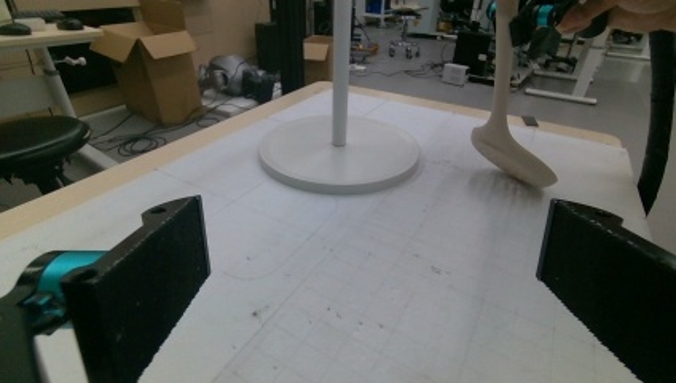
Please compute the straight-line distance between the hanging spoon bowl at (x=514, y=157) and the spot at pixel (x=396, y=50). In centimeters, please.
~405 cm
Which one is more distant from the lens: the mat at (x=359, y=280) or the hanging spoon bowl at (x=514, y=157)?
The hanging spoon bowl is further.
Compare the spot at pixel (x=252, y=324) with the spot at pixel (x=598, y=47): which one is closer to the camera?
The spot at pixel (x=252, y=324) is nearer.
